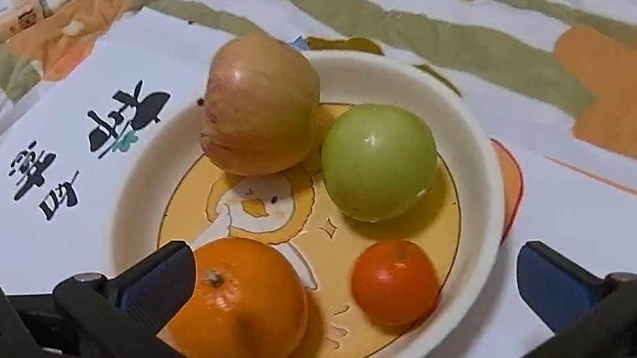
i wonder if the green fruit is wider than 10 cm No.
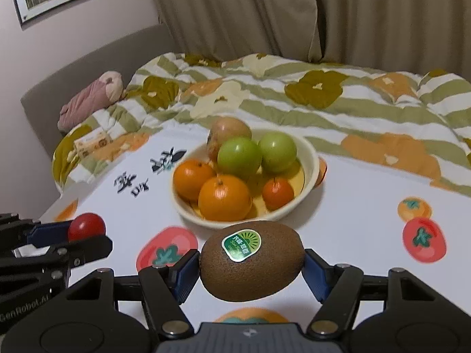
i wonder if the brown kiwi at (268, 270) is wider than 3 cm Yes.
